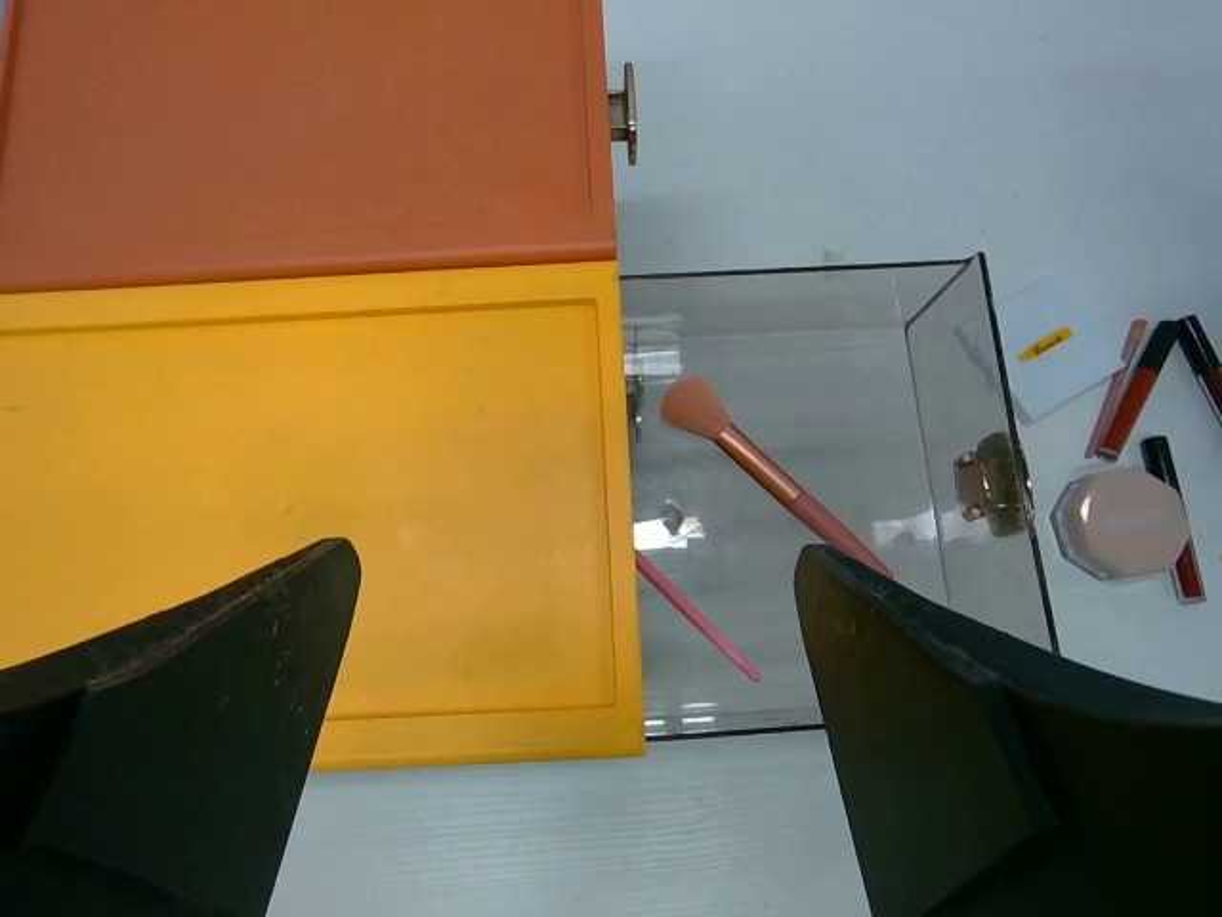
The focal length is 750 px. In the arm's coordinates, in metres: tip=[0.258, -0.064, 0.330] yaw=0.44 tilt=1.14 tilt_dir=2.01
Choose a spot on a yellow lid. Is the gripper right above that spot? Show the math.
Yellow lid: at (325, 497)
Going straight down, the gripper lands at: (586, 595)
Error right in the image ≈ -0.087 m
Error up in the image ≈ 0.031 m
Image right, in the arm's axes = (cos(yaw), sin(yaw)) = (cos(0.44), sin(0.44)) = (0.905, 0.426)
Image up, in the arm's axes = (-sin(yaw), cos(yaw)) = (-0.426, 0.905)
Move = error right × image right + error up × image up = -0.087 × (0.905, 0.426) + 0.031 × (-0.426, 0.905) = (-0.092, -0.009) m
Goal = tip + move = (0.258, -0.064) + (-0.092, -0.009) = (0.166, -0.073) m
Distance to move = √((-0.092)² + (-0.009)²) = 0.092 m
Lined up (within 0.02 m)? 0.092 ≥ 0.02, so no
